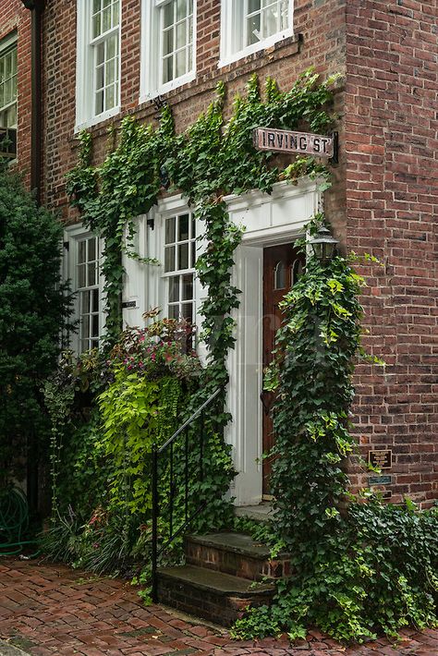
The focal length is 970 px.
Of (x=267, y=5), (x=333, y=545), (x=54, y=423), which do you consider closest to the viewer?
(x=333, y=545)

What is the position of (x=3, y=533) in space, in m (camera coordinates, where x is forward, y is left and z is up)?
(11.45, 2.54, -2.42)

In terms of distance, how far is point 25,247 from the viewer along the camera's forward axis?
1118cm

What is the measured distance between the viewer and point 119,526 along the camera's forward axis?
9.60 meters

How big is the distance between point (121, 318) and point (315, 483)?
4214mm

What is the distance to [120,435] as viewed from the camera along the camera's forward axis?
31.4 feet

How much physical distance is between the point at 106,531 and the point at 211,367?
210 cm

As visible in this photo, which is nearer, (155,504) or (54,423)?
(155,504)

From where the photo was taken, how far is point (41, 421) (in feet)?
36.3

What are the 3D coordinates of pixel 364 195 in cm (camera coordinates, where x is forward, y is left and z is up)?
(766, -115, 105)

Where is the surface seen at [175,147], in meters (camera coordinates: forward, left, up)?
(9.79, 0.44, 1.82)

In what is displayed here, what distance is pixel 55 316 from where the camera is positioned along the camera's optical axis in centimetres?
1171

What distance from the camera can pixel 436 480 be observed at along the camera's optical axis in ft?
26.1

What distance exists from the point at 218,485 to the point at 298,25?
13.3 feet

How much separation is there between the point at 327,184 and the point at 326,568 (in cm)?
296

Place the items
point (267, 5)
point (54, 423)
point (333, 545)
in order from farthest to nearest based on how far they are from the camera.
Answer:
point (54, 423)
point (267, 5)
point (333, 545)

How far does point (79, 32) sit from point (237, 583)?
748 cm

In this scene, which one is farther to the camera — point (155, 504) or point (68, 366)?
point (68, 366)

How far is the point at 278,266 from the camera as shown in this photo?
9000 mm

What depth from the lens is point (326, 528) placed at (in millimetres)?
7293

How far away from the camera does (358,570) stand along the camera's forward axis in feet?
23.5

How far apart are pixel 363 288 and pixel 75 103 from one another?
588cm

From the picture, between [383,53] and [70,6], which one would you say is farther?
[70,6]
